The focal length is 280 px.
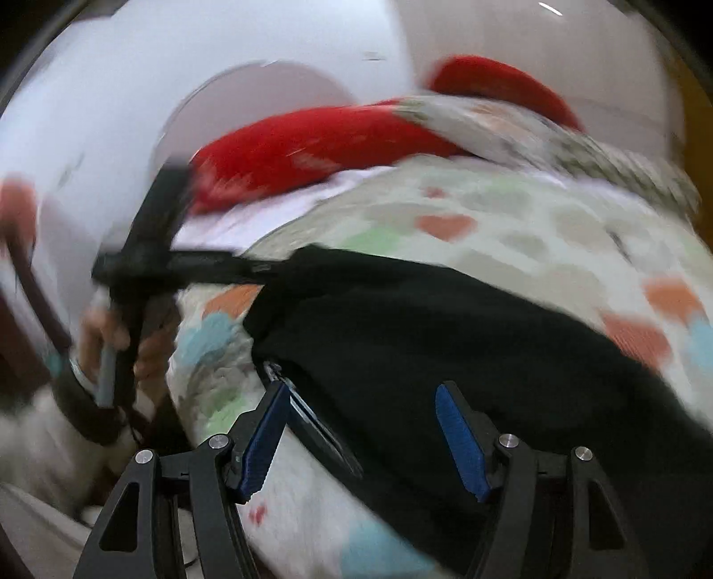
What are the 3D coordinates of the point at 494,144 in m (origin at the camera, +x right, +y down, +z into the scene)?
(0.329, -0.414, 0.508)

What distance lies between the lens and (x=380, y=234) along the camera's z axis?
39.8cm

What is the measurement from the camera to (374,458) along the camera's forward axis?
155 mm

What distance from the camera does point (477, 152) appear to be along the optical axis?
1.860 feet

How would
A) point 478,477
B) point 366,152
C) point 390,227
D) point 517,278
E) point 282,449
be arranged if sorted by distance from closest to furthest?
1. point 478,477
2. point 282,449
3. point 517,278
4. point 390,227
5. point 366,152

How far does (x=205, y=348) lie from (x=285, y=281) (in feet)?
0.49

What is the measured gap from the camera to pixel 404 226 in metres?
0.40

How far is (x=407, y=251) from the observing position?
34.6cm

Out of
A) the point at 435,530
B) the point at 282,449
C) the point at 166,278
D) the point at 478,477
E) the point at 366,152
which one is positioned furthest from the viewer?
the point at 366,152

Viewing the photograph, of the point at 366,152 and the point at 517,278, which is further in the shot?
the point at 366,152

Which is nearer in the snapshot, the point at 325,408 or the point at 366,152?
the point at 325,408

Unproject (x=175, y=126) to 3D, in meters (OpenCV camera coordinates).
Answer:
(-0.912, -0.950, 0.896)

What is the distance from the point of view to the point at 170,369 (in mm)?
280

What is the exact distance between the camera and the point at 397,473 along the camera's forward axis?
14.7cm

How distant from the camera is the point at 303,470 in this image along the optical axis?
0.17 m

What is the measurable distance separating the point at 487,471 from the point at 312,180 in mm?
799

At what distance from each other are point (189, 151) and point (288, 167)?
2.812ft

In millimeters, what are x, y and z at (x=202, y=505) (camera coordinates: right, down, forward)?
(-37, 45, 46)

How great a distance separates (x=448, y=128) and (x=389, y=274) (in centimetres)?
60.3

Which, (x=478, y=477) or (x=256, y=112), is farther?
(x=256, y=112)

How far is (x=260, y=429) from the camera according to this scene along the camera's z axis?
0.267 feet

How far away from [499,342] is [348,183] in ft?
2.05
